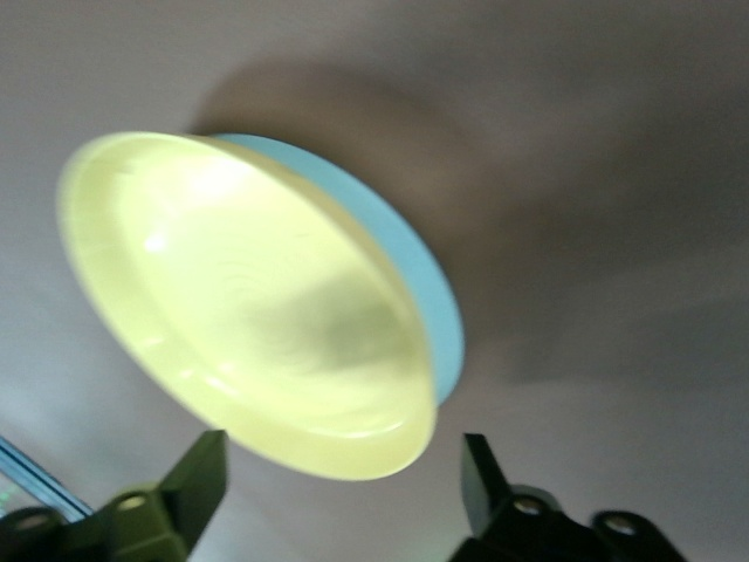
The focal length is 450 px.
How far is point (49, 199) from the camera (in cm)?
28.7
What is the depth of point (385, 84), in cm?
14.9
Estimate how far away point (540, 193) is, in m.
0.148
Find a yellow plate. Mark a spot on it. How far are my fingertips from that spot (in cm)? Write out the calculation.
Where the fingertips would meet: at (347, 447), depth ≈ 16.4 cm
Yellow plate: at (235, 280), depth ≈ 20.1 cm
Ahead = object depth - fingertip depth = 20.1 - 16.4 = 3.7 cm
Right of the fingertips ≈ -5.2 cm
Down from the fingertips ≈ -6.1 cm
Distance = sqrt(ahead^2 + right^2 + down^2) = sqrt(3.7^2 + (-5.2)^2 + (-6.1)^2) = 8.8 cm
